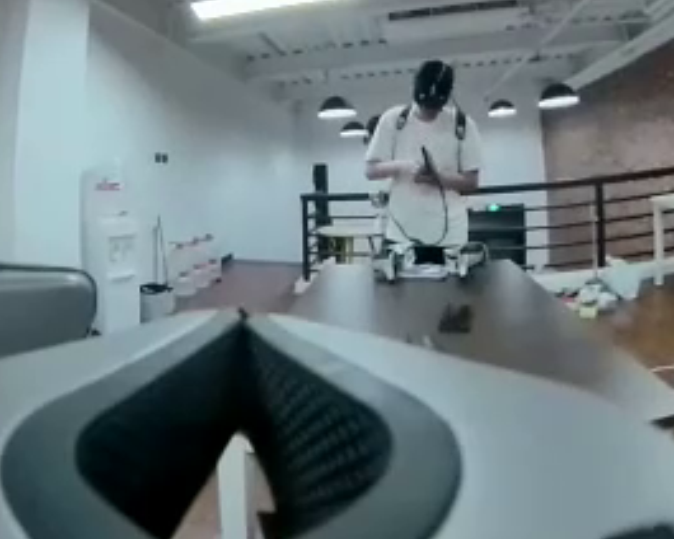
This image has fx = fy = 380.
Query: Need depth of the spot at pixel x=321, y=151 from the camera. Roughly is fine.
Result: 5.9 metres
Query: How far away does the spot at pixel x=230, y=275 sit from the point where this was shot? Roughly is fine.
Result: 4.8 metres
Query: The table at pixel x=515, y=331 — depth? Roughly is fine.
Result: 1.0 metres
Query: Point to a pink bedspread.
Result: not visible
